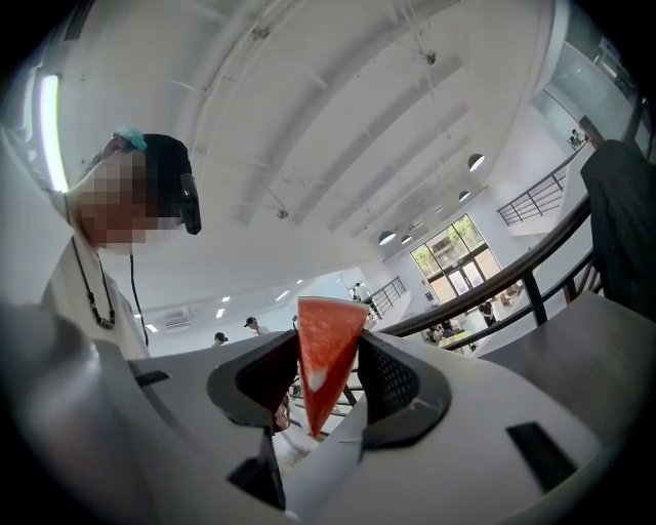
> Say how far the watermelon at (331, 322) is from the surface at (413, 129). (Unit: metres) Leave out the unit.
4.28
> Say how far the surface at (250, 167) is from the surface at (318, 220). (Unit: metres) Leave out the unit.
2.52
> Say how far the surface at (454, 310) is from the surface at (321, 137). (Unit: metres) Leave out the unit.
2.93
